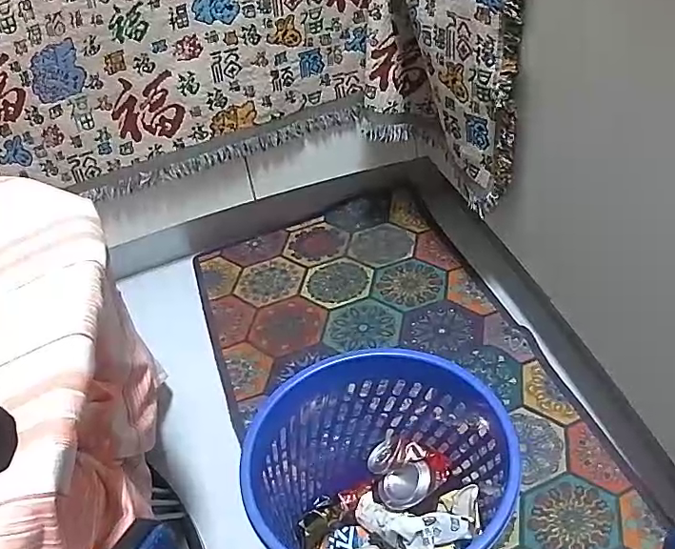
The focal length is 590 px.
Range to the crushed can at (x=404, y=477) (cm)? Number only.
62.4

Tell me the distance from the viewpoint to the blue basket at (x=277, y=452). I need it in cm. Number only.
57.2

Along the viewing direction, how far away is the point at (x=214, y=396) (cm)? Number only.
90.0

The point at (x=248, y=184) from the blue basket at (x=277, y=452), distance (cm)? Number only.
64.6

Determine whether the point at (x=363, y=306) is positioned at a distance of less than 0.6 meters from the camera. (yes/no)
no

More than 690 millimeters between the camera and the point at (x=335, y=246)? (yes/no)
yes

